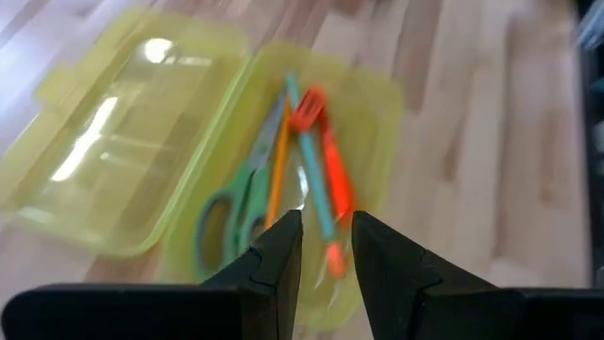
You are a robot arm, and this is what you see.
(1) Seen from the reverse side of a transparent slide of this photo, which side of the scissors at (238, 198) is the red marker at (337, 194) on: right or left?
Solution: Left
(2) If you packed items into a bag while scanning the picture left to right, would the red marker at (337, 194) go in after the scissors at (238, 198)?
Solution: Yes
